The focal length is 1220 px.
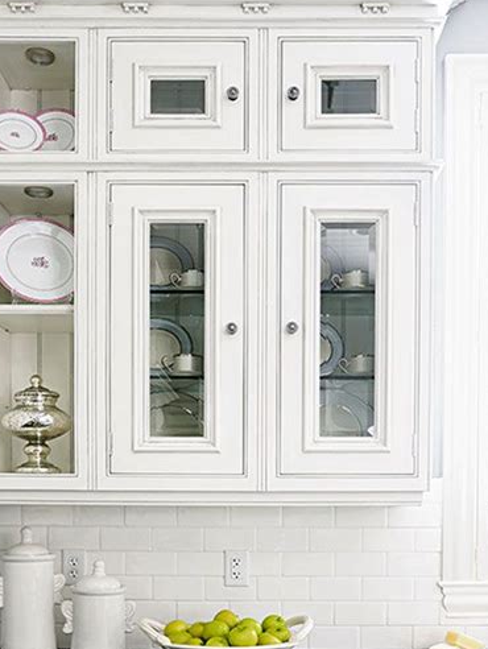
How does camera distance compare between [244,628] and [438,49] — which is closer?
[244,628]

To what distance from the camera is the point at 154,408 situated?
10.1 feet

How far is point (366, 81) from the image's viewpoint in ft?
10.2

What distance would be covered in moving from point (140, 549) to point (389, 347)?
915mm

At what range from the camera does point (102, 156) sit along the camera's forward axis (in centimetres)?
308

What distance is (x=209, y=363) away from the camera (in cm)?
308

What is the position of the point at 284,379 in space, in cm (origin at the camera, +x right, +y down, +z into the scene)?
(10, 14, 308)

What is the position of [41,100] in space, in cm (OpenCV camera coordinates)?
(-58, -64, 346)

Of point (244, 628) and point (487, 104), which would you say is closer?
point (244, 628)

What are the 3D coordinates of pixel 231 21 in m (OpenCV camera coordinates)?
(-0.03, -0.77, 3.10)

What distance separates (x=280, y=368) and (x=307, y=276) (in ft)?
0.80

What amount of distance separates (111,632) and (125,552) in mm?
327

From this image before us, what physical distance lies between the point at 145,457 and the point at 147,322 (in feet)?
1.12

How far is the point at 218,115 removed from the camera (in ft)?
10.1

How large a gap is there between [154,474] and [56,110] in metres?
1.00

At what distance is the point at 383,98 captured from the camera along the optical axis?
122 inches

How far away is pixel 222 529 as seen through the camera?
3.37m

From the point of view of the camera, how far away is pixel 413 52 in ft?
10.2

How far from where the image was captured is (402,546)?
3.39 m

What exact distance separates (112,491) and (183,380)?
0.33m
